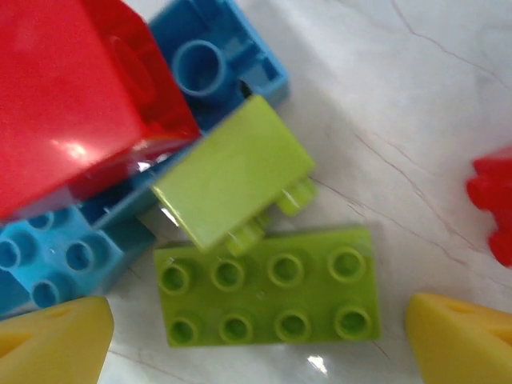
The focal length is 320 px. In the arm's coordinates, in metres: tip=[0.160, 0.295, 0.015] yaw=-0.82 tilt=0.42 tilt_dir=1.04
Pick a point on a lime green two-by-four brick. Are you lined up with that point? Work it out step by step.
Lime green two-by-four brick: pixel (268, 296)
Spot straight below the gripper: (257, 311)
Error right in the image ≈ 0.003 m
Error up in the image ≈ 0.006 m
Image right, in the arm's axes = (cos(yaw), sin(yaw)) = (cos(-0.82), sin(-0.82)) = (0.682, -0.731)
Image up, in the arm's axes = (-sin(yaw), cos(yaw)) = (0.731, 0.682)
Move = error right × image right + error up × image up = 0.003 × (0.682, -0.731) + 0.006 × (0.731, 0.682) = (0.006, 0.002) m
Goal = tip + move = (0.160, 0.295) + (0.006, 0.002) = (0.166, 0.297) m
Length of the move = √(0.006² + 0.002²) = 0.006 m
Lined up (within 0.02 m)? 0.006 < 0.02, so yes
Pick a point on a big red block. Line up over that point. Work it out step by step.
Big red block: pixel (72, 104)
Spot straight below the gripper: (257, 311)
Error right in the image ≈ -0.022 m
Error up in the image ≈ 0.052 m
Image right, in the arm's axes = (cos(yaw), sin(yaw)) = (cos(-0.82), sin(-0.82)) = (0.682, -0.731)
Image up, in the arm's axes = (-sin(yaw), cos(yaw)) = (0.731, 0.682)
Move = error right × image right + error up × image up = -0.022 × (0.682, -0.731) + 0.052 × (0.731, 0.682) = (0.023, 0.052) m
Goal = tip + move = (0.160, 0.295) + (0.023, 0.052) = (0.183, 0.347) m
Length of the move = √(0.023² + 0.052²) = 0.057 m
Lined up before the move (within 0.02 m)? 0.057 ≥ 0.02, so no
